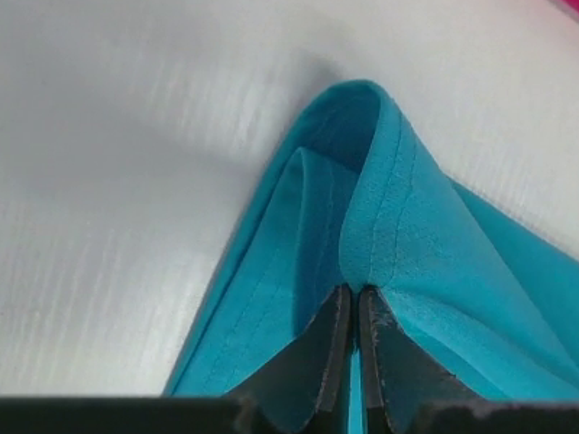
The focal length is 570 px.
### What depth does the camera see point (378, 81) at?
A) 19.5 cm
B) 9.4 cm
A)

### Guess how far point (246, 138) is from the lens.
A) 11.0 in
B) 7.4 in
B)

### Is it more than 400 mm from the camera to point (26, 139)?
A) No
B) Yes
A)

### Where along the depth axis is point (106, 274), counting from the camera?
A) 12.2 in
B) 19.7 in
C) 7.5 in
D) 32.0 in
C)

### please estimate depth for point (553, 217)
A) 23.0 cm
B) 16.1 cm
A)

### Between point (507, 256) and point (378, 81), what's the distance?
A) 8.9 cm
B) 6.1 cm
A)

